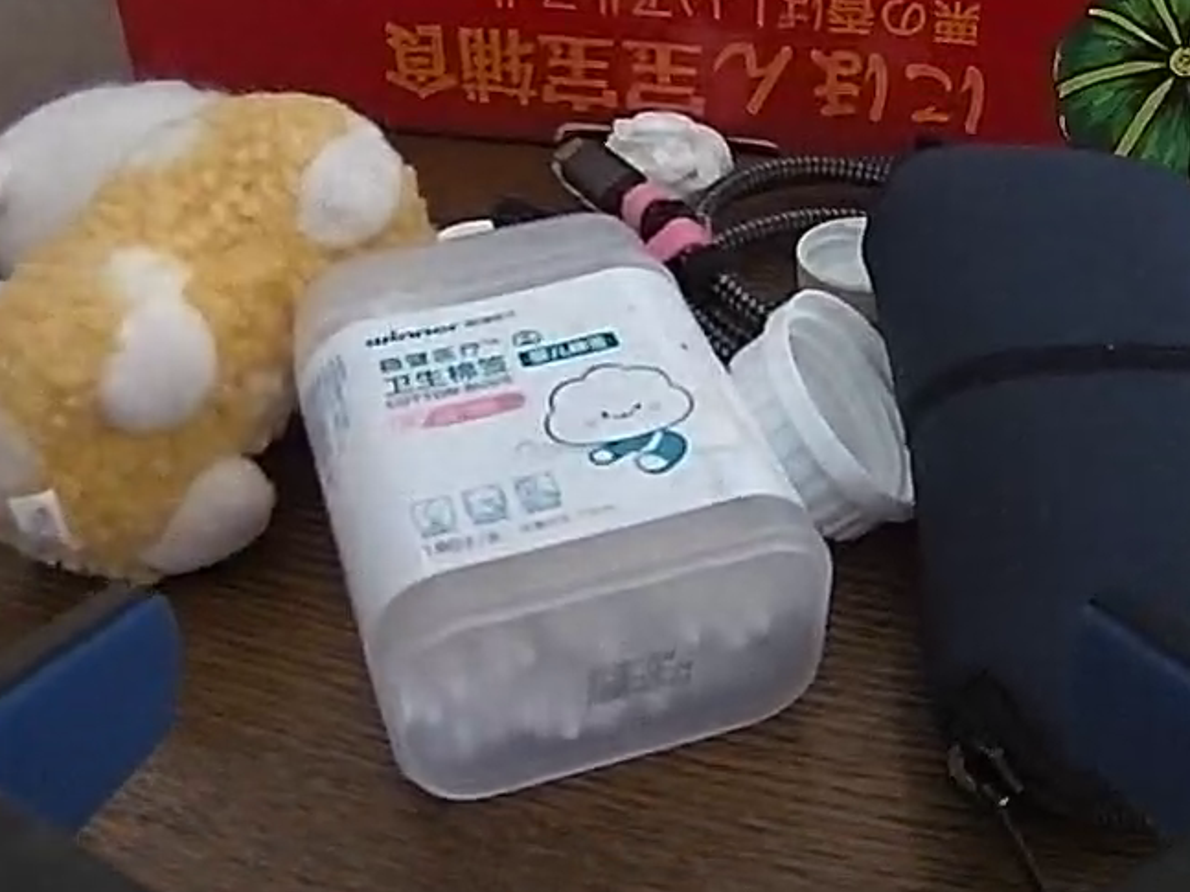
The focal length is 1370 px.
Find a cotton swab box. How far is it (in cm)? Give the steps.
Location: (567, 493)
Endpoints: (337, 549), (764, 438)
Size in pixels = sqrt((764 - 337)**2 + (549 - 438)**2) = 441 px
True size ~ 6.2 cm
Distance = focal length * true size / size in pixels = 1370 * 6.2 / 441 = 19.3 cm
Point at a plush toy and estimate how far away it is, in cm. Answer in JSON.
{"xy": [146, 344], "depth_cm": 21.2}
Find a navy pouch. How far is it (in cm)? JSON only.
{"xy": [1100, 455], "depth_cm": 19.4}
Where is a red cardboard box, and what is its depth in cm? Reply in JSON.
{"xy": [732, 54], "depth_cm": 33.5}
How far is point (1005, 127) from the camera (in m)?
0.326
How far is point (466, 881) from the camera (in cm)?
17.7
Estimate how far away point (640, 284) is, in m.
0.224
